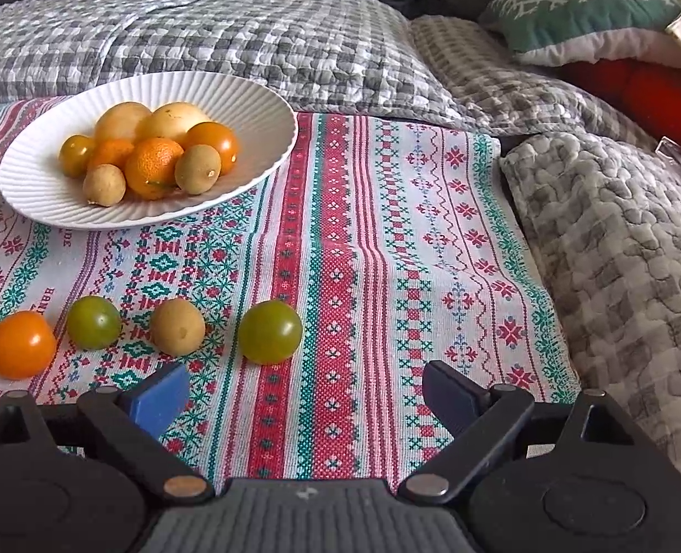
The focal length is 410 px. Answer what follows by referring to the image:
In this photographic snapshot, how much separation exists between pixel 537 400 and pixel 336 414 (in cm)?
10.4

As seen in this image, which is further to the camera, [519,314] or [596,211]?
[596,211]

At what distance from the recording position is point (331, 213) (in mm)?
265

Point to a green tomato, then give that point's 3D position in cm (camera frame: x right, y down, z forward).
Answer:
(269, 331), at (-3.1, 2.4, 17.6)

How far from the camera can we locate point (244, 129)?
28.1 cm

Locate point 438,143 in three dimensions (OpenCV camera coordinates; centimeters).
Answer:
(8.1, -10.8, 31.6)

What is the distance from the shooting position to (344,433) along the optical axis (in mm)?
165

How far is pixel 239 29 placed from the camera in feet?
1.19

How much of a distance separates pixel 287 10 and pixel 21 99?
36.9cm

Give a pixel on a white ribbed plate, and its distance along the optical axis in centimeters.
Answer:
(253, 112), 28.9 centimeters

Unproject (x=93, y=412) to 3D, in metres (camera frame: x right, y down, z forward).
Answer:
(-0.053, 0.030, 0.073)

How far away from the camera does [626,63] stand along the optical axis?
1.218ft

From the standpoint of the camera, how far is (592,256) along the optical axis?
0.24 m

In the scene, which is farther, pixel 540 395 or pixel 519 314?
pixel 519 314

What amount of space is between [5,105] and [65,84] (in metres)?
0.08

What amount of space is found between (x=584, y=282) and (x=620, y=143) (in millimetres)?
189

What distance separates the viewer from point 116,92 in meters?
0.29

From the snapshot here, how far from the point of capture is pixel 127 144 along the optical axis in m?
0.23

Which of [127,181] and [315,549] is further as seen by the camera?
[127,181]

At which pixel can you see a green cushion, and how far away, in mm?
(579,7), 335 mm
